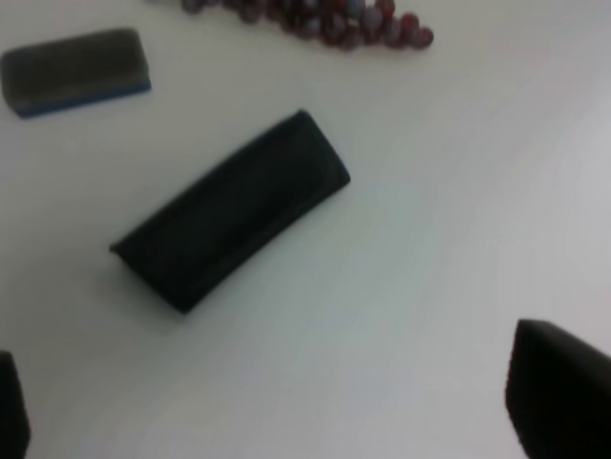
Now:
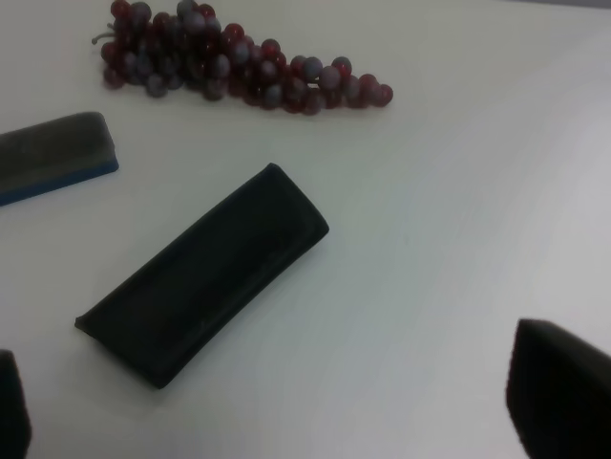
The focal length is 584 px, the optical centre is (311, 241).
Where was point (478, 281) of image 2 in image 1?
[485, 246]
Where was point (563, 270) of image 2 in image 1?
[568, 243]
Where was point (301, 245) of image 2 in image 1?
[322, 194]
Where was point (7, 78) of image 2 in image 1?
out of view
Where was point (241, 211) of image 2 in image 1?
[268, 154]
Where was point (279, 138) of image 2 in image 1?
[312, 73]
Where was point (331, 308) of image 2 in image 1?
[343, 256]
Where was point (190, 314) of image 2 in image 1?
[213, 251]
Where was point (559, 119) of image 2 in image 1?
[598, 82]
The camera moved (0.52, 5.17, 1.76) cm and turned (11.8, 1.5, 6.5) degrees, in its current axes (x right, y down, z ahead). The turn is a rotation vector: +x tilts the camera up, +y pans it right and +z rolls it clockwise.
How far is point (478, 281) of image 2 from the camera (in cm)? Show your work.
Same point in image 1: (485, 246)
Lens distortion: small
Corrected for the turn = (485, 246) rotated by (-11.8, -1.5, -6.5) degrees = (478, 348)
Shift in y = 348 - 281 = 67 px
Pixels from centre = 348 - 241 = 107 px
Depth = (focal length · move down - pixels from centre · move ahead) / shift = (584 · 5.17 - 107 · 1.76) / 67 = (3019.28 - 188.32) / 67 = 2830.96 / 67 = 42.3 cm
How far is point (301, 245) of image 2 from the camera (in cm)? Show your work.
Same point in image 1: (322, 194)
Lens distortion: small
Corrected for the turn = (322, 194) rotated by (-11.8, -1.5, -6.5) degrees = (308, 314)
Shift in y = 314 - 245 = 69 px
Pixels from centre = 314 - 241 = 73 px
Depth = (focal length · move down - pixels from centre · move ahead) / shift = (584 · 5.17 - 73 · 1.76) / 69 = (3019.28 - 128.48) / 69 = 2890.8 / 69 = 41.9 cm
